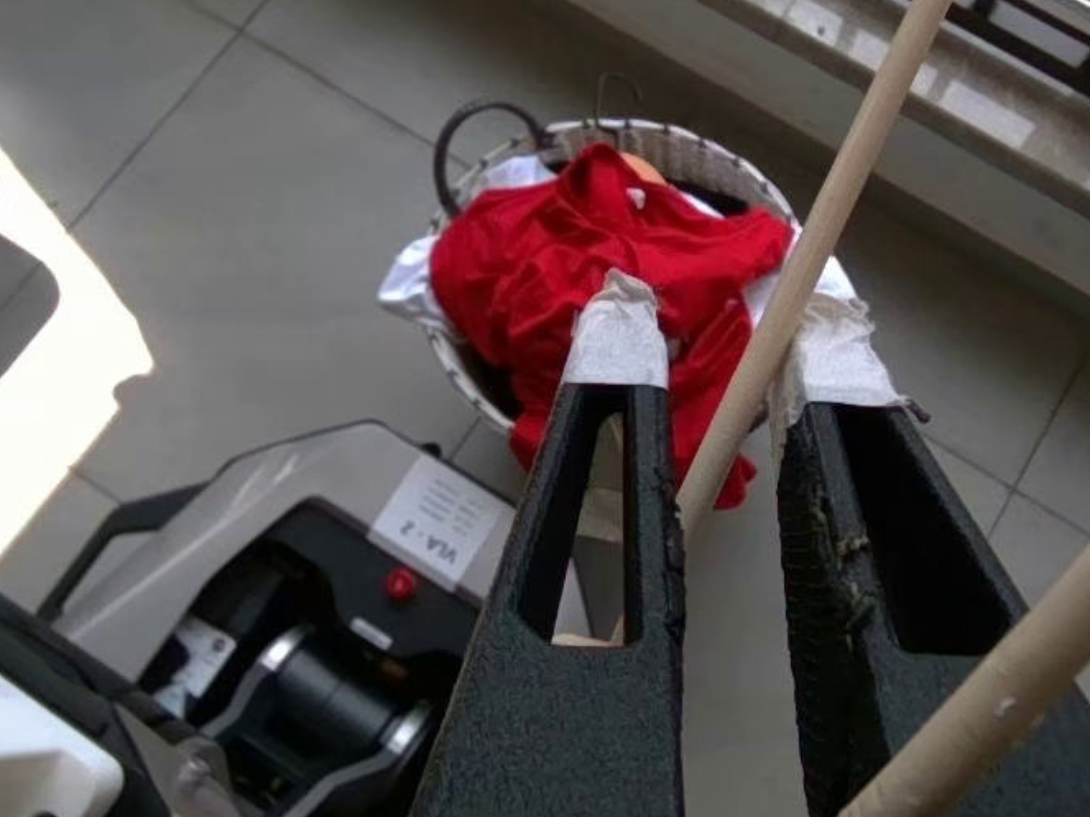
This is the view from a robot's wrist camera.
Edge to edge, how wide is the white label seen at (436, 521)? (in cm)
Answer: 10
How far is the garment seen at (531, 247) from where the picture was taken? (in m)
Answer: 0.97
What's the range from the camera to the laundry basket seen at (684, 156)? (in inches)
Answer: 42
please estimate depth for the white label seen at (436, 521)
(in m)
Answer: 1.03
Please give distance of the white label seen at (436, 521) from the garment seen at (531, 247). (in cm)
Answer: 28
